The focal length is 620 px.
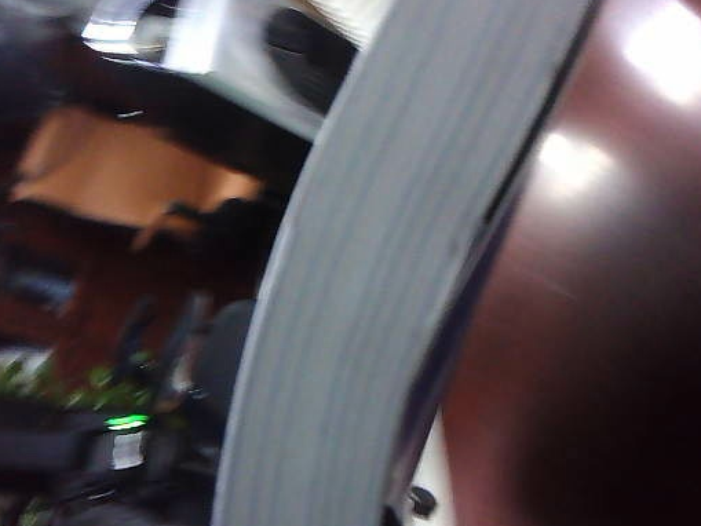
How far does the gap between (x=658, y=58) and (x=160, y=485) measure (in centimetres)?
46.0

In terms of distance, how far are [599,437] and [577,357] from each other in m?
0.038

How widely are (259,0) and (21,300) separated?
2070mm

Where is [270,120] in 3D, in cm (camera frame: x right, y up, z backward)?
(-7.0, 12.6, -56.1)

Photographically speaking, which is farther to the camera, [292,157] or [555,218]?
[292,157]

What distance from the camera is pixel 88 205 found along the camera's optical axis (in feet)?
8.272

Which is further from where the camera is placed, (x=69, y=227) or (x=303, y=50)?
(x=69, y=227)

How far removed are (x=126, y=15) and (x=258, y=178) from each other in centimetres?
17.9

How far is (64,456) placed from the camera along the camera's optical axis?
1.621 feet

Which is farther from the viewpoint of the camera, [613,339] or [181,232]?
[181,232]

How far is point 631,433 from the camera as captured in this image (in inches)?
9.55

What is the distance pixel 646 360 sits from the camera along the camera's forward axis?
0.248 meters

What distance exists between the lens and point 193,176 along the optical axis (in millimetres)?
2641

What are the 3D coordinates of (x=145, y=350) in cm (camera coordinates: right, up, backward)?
(-57.0, -24.4, -176.5)

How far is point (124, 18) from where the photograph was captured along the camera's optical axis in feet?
1.868

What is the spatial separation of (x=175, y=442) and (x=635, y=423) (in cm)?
40.2

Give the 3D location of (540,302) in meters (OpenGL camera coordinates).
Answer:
(0.096, -0.020, -0.312)

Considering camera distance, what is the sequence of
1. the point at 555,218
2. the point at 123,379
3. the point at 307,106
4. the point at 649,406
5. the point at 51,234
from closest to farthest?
the point at 649,406, the point at 555,218, the point at 307,106, the point at 123,379, the point at 51,234

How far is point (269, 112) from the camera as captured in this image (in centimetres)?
55.5

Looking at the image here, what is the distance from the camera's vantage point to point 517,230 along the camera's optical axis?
0.348 meters

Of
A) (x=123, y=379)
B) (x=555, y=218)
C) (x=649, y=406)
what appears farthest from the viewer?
(x=123, y=379)

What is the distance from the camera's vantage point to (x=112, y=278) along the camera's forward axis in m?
2.529

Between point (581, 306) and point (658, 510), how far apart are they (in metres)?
0.096
